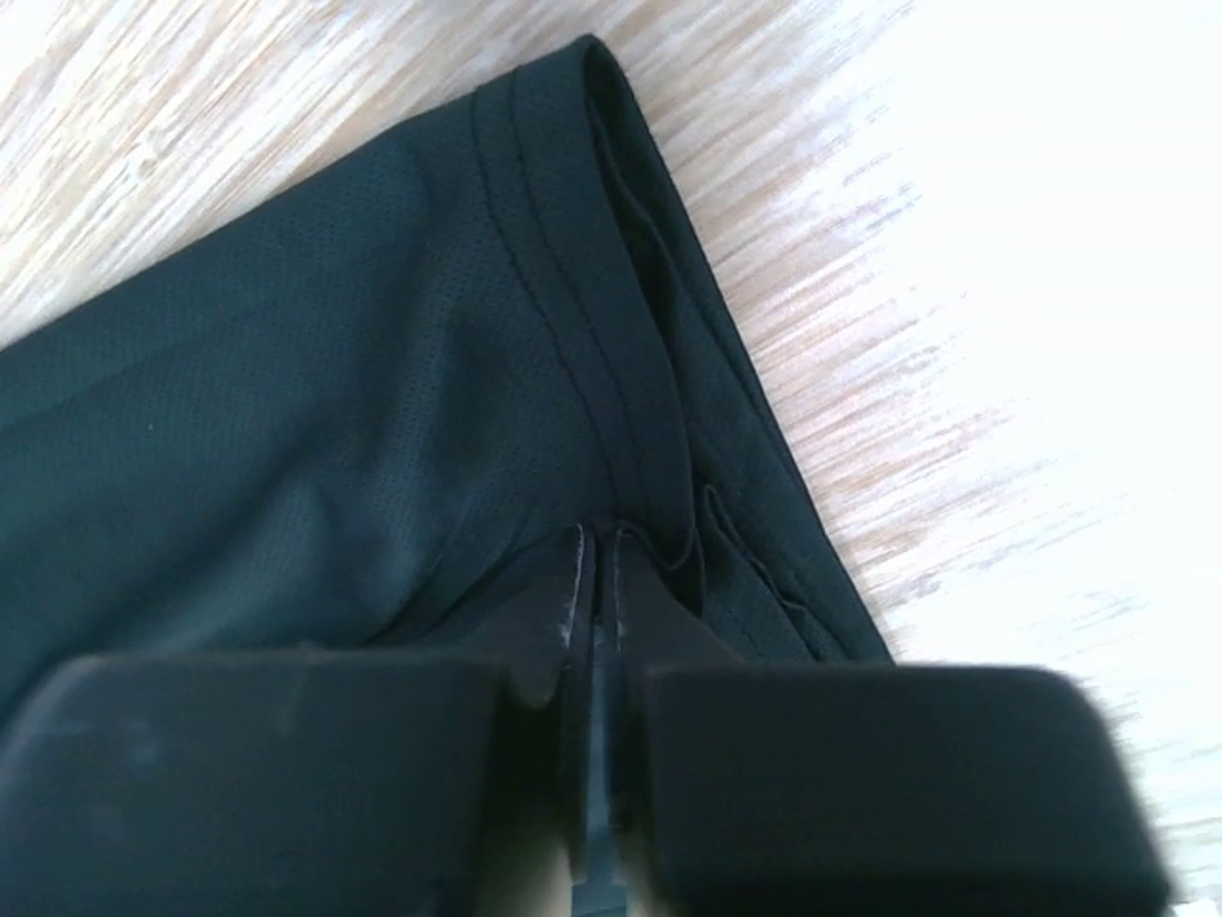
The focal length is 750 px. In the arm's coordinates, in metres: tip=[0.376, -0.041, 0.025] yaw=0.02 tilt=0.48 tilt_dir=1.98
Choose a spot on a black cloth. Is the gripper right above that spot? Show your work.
Black cloth: pixel (464, 348)
Spot straight below the gripper: (608, 527)
Offset right in the image ~ -0.027 m
Offset up in the image ~ 0.037 m
Image right, in the arm's axes = (cos(yaw), sin(yaw)) = (cos(0.02), sin(0.02)) = (1.000, 0.020)
Image up, in the arm's axes = (-sin(yaw), cos(yaw)) = (-0.020, 1.000)
Move = offset right * image right + offset up * image up = -0.027 * (1.000, 0.020) + 0.037 * (-0.020, 1.000) = (-0.028, 0.036) m
New position = tip + move = (0.376, -0.041) + (-0.028, 0.036) = (0.348, -0.005) m
Length of the move = sqrt((-0.028)**2 + 0.036**2) = 0.046 m
Lined up (within 0.02 m)? 0.046 >= 0.02, so no
